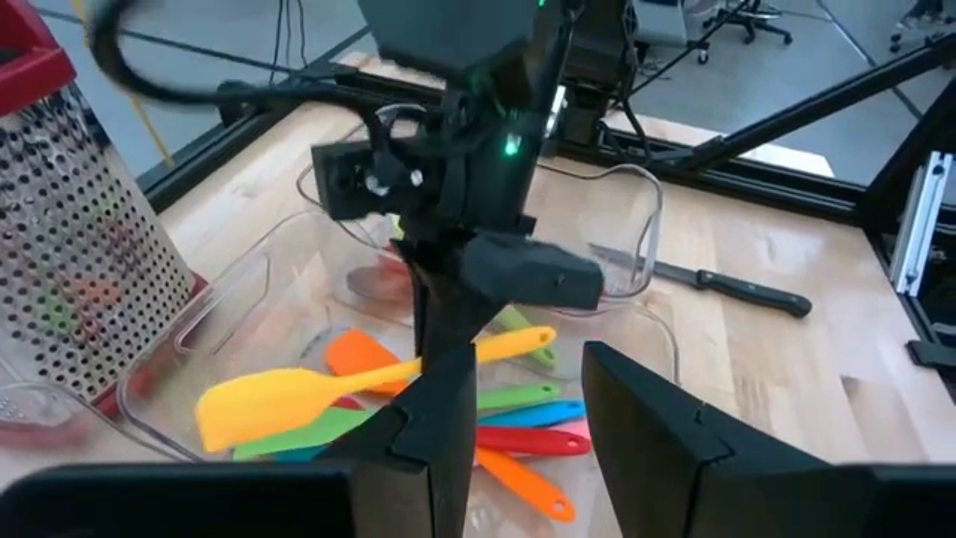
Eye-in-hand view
> How far forward of the tool tip is the yellow spatula at (284,396), along the tool axis? Roughly is fine.
4 inches forward.
> To get the yellow spatula at (284,396) straight ahead of the gripper, up or down in its camera view?
Down, toward the yellow spatula at (284,396).
> left or right for the yellow spatula at (284,396)
The yellow spatula at (284,396)? left.
